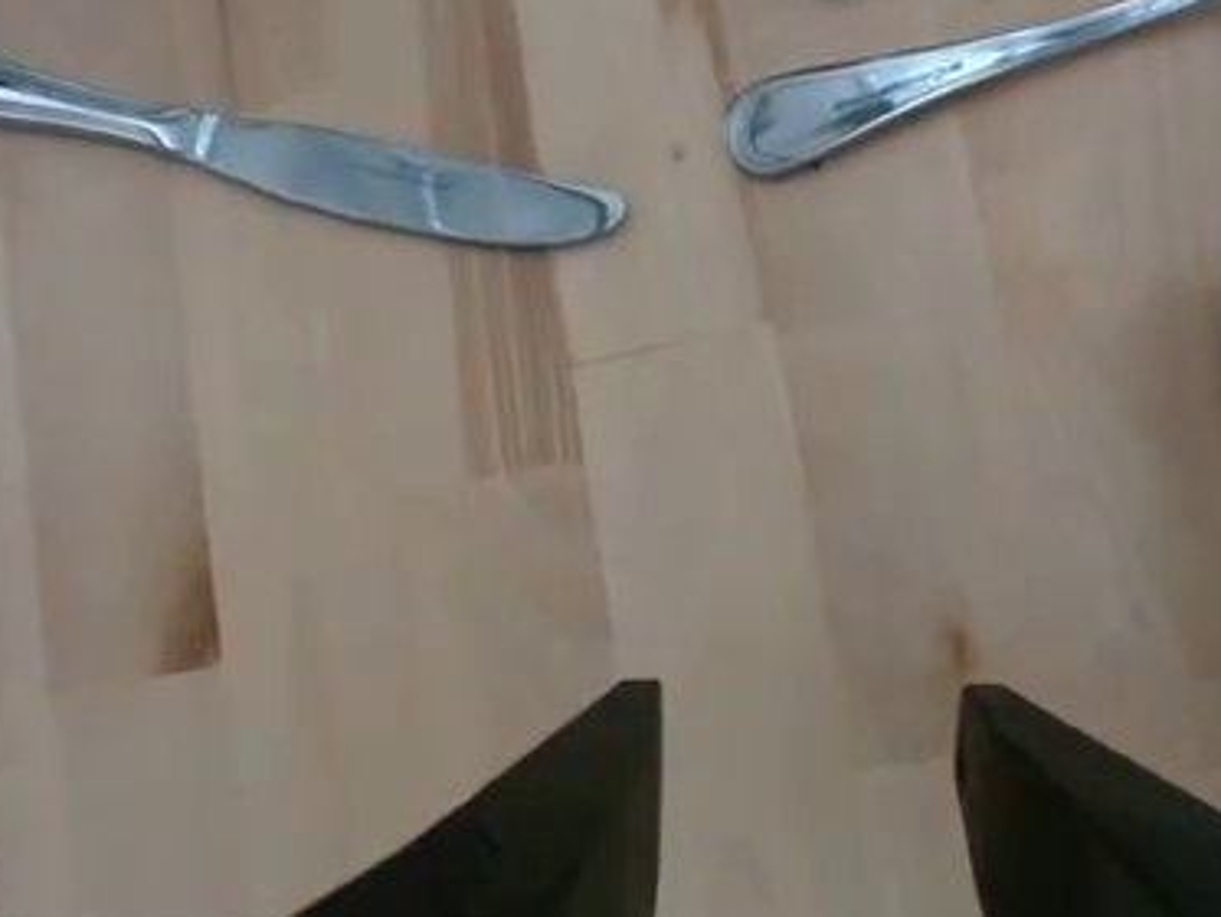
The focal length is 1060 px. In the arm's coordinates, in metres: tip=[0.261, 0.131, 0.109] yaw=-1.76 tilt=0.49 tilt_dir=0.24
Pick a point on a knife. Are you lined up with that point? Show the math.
Knife: pixel (240, 142)
Spot straight below the gripper: (883, 666)
Offset right in the picture ~ -0.150 m
Offset up in the picture ~ 0.123 m
Picture right, in the arm's axes = (cos(yaw), sin(yaw)) = (cos(-1.76), sin(-1.76)) = (-0.188, -0.982)
Picture up, in the arm's axes = (-sin(yaw), cos(yaw)) = (0.982, -0.188)
Move = offset right * picture right + offset up * picture up = -0.150 * (-0.188, -0.982) + 0.123 * (0.982, -0.188) = (0.149, 0.124) m
Goal = tip + move = (0.261, 0.131) + (0.149, 0.124) = (0.410, 0.255) m
Distance to move = sqrt(0.149**2 + 0.124**2) = 0.194 m
Lined up (within 0.02 m)? 0.194 >= 0.02, so no
